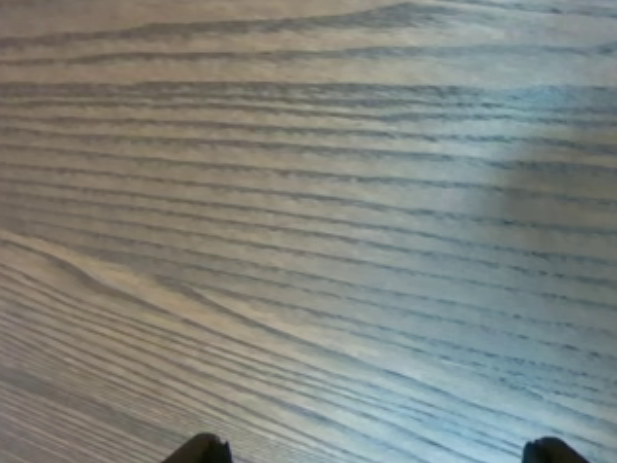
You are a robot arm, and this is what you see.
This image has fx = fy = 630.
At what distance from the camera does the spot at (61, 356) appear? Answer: approx. 30.8 centimetres
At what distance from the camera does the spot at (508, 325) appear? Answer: approx. 21.0 centimetres
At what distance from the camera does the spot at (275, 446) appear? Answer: approx. 26.7 centimetres
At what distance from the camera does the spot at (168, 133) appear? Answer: approx. 25.0 centimetres
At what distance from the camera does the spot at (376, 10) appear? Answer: approx. 20.4 centimetres
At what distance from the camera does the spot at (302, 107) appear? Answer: approx. 22.4 centimetres
